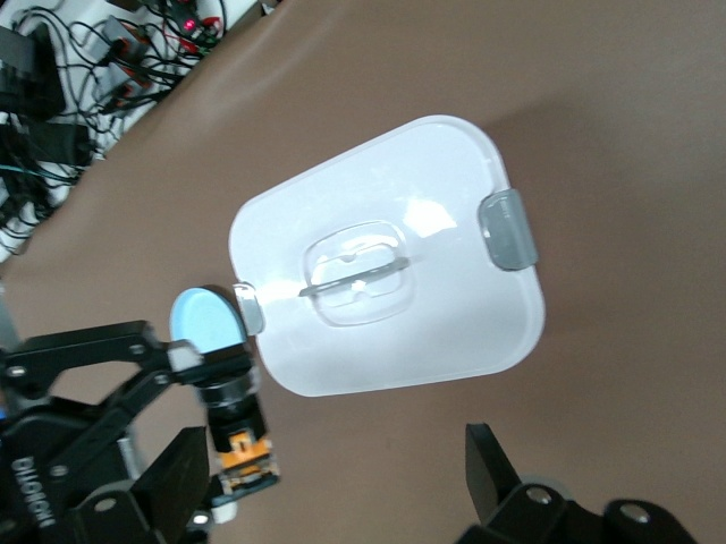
How far does the camera sit from the surface at 310,333, in mm? Reply in plain English.
Approximately 485 millimetres.
What is the depth value of the surface at 266,34, in mm? Reply in plain English.
It's roughly 633 millimetres from the lens.
How far away does the surface at 560,159 sit from the point where this was shot, in mm? Reply in plain English.
It's about 471 millimetres away.
depth of the surface at 474,61
(in mm) Reply in plain English.
499 millimetres, roughly.
Roughly how far is the surface at 125,247 from the surface at 474,61 in the actual scene, in mm? Reply in plain English.
I get 749 millimetres.
Which is at less depth: the surface at 234,317 or the surface at 125,247? Reply in plain English.
The surface at 234,317, it seems.
